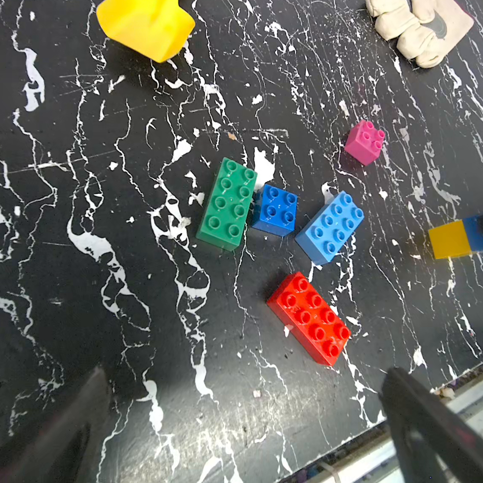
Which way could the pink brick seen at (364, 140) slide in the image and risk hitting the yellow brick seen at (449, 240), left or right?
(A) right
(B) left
(A)
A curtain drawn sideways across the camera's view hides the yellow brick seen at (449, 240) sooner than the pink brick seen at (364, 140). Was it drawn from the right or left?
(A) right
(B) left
(A)
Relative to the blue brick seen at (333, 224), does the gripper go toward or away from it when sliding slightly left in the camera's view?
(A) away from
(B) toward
(A)
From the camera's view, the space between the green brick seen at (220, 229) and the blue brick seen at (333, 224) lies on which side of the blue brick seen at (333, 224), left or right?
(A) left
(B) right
(A)
